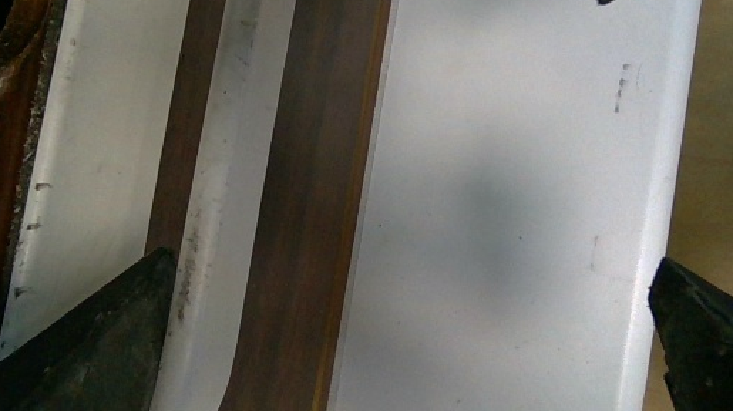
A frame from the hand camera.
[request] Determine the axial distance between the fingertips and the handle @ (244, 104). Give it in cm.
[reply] 0.8
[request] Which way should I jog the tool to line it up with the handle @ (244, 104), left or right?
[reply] left
